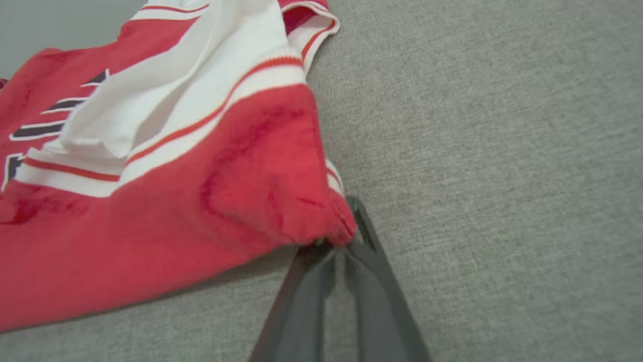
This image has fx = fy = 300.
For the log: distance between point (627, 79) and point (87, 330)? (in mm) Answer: 231 mm
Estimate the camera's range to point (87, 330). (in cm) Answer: 11.7 cm
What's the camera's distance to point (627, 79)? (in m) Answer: 0.108 m
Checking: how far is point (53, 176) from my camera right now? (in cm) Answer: 13.7 cm
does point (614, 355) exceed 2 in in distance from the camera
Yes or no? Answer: Yes
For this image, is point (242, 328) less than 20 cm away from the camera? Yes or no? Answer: Yes
